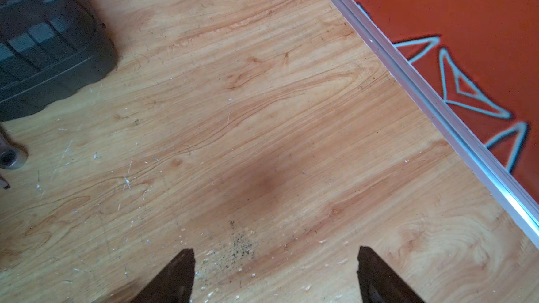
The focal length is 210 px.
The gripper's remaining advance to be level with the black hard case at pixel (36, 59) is 13 cm.
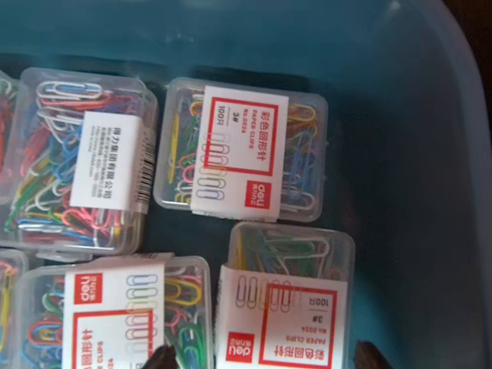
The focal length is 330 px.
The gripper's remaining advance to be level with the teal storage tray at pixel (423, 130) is 4 cm.
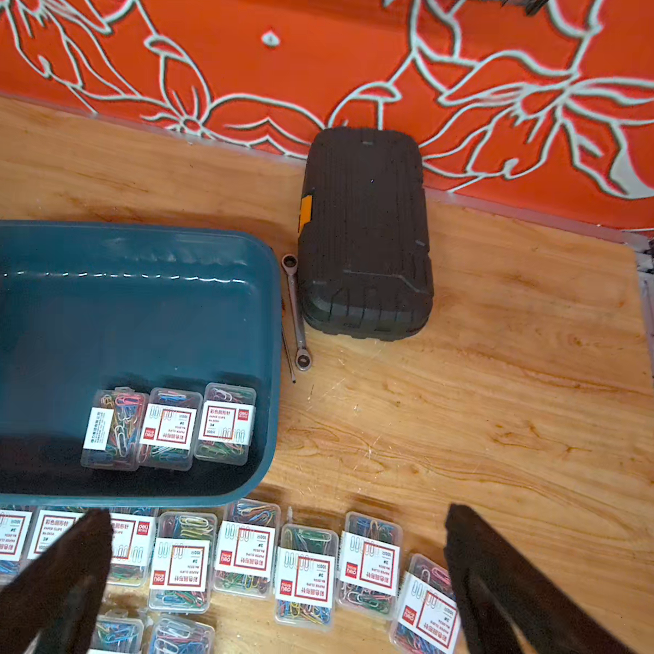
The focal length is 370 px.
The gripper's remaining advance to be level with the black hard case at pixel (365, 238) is 33 cm.
